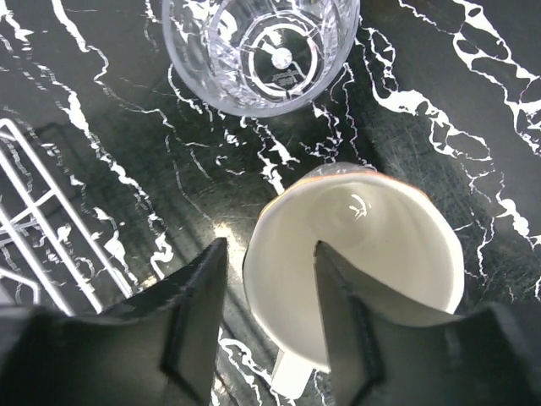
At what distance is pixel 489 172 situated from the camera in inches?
8.51

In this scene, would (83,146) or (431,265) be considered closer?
(431,265)

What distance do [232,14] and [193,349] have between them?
0.703 ft

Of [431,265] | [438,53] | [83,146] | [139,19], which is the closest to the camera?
[431,265]

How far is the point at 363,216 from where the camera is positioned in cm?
21.9

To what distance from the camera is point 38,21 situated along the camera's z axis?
0.800 ft

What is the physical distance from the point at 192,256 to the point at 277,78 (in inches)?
5.83

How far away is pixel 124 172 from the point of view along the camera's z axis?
256 millimetres

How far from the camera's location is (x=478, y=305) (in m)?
0.234

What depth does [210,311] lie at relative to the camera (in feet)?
0.359

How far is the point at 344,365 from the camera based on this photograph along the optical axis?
90mm

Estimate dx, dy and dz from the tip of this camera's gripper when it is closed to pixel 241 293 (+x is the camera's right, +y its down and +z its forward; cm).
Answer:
(-2.4, 4.9, 11.2)

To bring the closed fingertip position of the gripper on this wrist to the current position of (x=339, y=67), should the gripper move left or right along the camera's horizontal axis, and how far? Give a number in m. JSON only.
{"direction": "right", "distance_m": 0.029}

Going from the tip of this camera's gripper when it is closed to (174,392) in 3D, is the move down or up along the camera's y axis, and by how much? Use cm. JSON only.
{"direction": "down", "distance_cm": 2.2}

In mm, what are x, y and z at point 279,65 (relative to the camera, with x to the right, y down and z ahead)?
(4, -95, 223)

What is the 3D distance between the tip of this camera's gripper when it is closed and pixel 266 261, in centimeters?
1.1

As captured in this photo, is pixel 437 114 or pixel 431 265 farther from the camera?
pixel 437 114

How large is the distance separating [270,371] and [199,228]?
0.432 ft

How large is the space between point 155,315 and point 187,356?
0.064 ft

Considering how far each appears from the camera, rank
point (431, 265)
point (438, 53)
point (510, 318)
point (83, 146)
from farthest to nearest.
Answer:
point (83, 146) > point (438, 53) > point (431, 265) > point (510, 318)

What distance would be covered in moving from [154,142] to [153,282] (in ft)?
0.371

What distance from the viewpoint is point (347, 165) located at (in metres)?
0.225

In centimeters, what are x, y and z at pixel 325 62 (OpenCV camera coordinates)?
(3.4, -9.6, 21.8)

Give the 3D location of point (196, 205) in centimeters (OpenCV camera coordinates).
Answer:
(-5.9, -0.1, 25.3)

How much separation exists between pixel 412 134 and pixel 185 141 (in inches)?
6.28

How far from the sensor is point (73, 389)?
0.043 meters

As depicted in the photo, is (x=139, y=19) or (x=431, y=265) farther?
(x=139, y=19)
